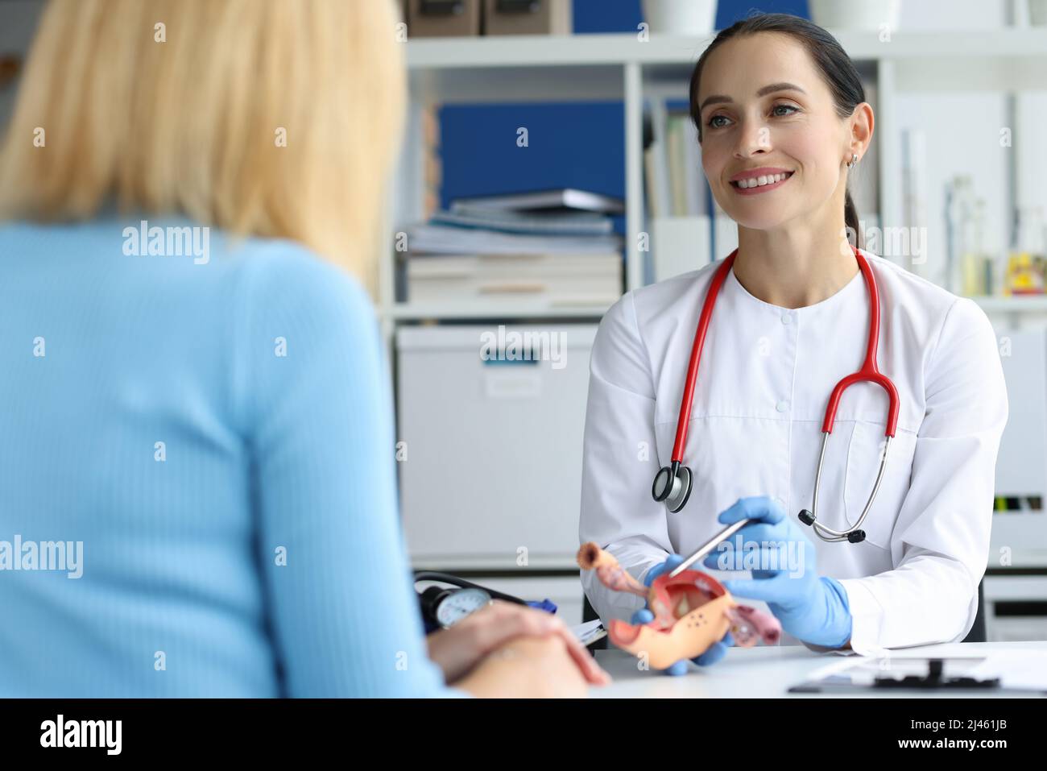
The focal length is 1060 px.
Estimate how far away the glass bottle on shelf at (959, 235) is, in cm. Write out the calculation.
Edges: (959, 174), (955, 293)
Actual size ≈ 25.8 cm
Size in the image = √((959 − 955)² + (293 − 174)²) = 119 px
Depth = focal length × actual size / size in the image = 1060 × 25.8 / 119 = 229.8 cm
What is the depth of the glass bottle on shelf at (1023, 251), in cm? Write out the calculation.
Edges: (1025, 206), (1025, 295)
Actual size ≈ 18.0 cm
Size in the image = 295 − 206 = 89 px
Depth = focal length × actual size / size in the image = 1060 × 18.0 / 89 = 214.4 cm
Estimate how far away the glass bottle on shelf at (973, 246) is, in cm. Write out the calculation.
Edges: (973, 196), (976, 297)
Actual size ≈ 20.5 cm
Size in the image = √((976 − 973)² + (297 − 196)²) = 101 px
Depth = focal length × actual size / size in the image = 1060 × 20.5 / 101 = 215.1 cm
